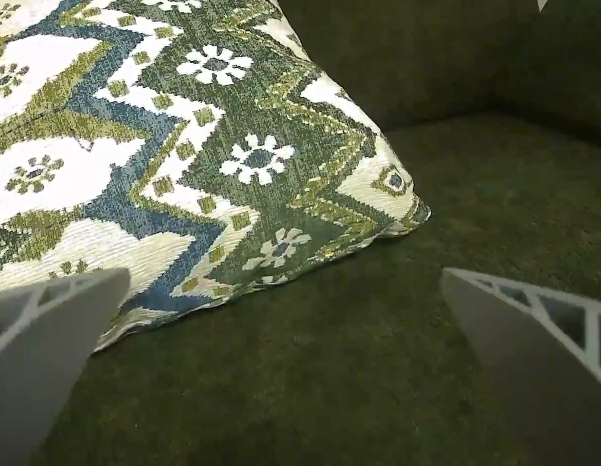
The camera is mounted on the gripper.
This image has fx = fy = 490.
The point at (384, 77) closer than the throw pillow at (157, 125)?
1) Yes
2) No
2
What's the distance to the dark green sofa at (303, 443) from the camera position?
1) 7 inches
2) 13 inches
2
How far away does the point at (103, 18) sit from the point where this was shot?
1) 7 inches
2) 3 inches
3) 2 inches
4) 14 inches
4
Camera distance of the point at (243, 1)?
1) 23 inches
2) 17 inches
2
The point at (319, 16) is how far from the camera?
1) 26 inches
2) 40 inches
1
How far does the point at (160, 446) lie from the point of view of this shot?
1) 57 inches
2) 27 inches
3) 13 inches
3
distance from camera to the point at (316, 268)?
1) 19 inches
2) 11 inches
1
